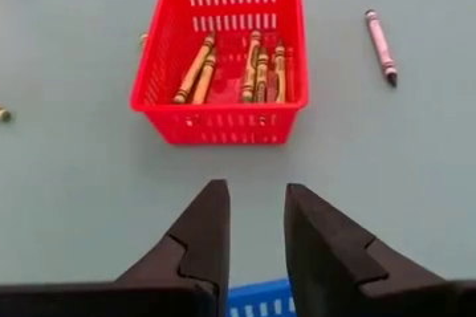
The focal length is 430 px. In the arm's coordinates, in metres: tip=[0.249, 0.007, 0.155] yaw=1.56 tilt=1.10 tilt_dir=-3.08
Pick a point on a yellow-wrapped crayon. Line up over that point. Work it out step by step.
Yellow-wrapped crayon: at (248, 85)
Going straight down, the gripper lands: below the picture
Offset right in the picture ≈ -0.004 m
Offset up in the picture ≈ 0.195 m
Picture right, in the arm's axes = (cos(yaw), sin(yaw)) = (cos(1.56), sin(1.56)) = (0.011, 1.000)
Picture up, in the arm's axes = (-sin(yaw), cos(yaw)) = (-1.000, 0.011)
Move = offset right · picture right + offset up · picture up = -0.004 · (0.011, 1.000) + 0.195 · (-1.000, 0.011) = (-0.195, -0.002) m
New position = tip + move = (0.249, 0.007) + (-0.195, -0.002) = (0.054, 0.005) m
Length of the move = √((-0.195)² + (-0.002)²) = 0.195 m
Lined up before moving (within 0.02 m)? 0.195 ≥ 0.02, so no
